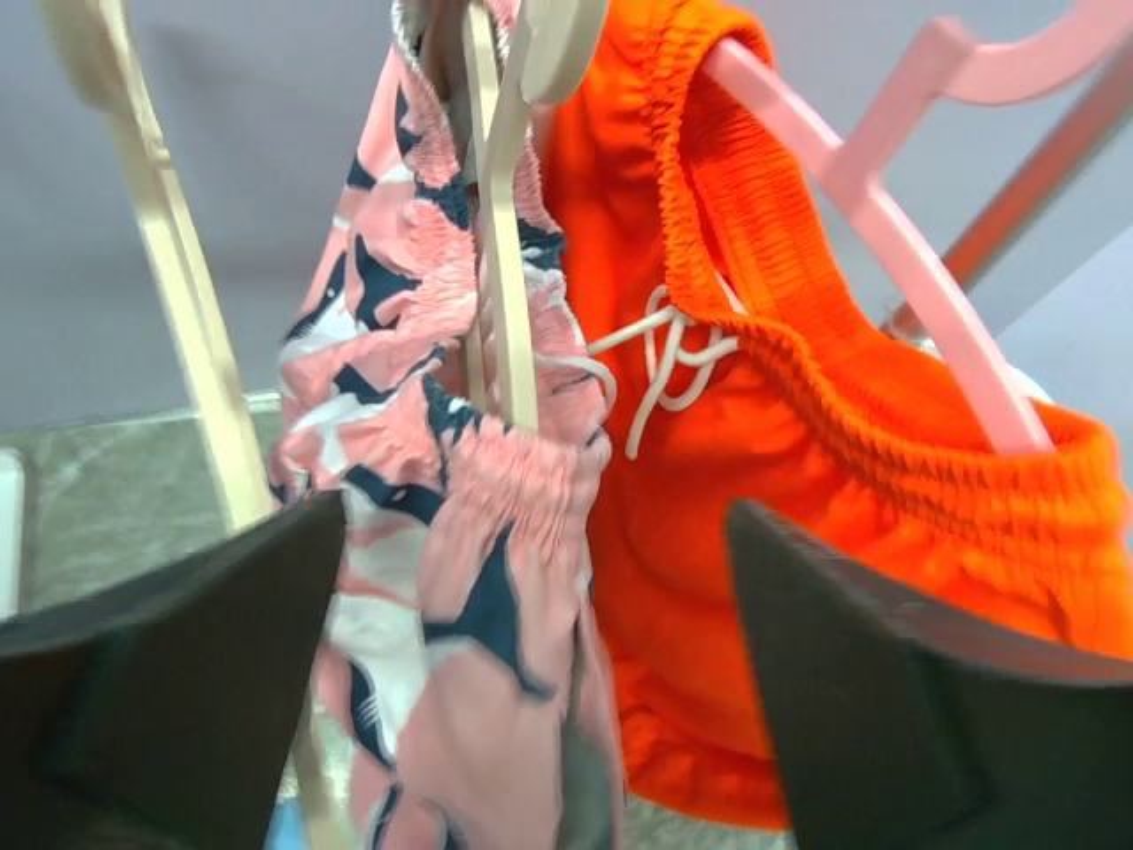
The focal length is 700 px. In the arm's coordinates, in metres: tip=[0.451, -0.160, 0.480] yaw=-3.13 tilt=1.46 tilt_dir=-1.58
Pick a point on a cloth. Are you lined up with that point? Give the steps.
Cloth: at (832, 424)
Going straight down, the gripper lands at: (509, 579)
Error right in the picture ≈ 0.120 m
Error up in the picture ≈ 0.078 m
Picture right, in the arm's axes = (cos(yaw), sin(yaw)) = (cos(-3.13), sin(-3.13)) = (-1.000, -0.012)
Picture up, in the arm's axes = (-sin(yaw), cos(yaw)) = (0.012, -1.000)
Move = error right × picture right + error up × picture up = 0.120 × (-1.000, -0.012) + 0.078 × (0.012, -1.000) = (-0.119, -0.079) m
New position = tip + move = (0.451, -0.160) + (-0.119, -0.079) = (0.332, -0.239) m
Distance to move = √((-0.119)² + (-0.079)²) = 0.143 m
Lined up (within 0.02 m)? 0.143 ≥ 0.02, so no
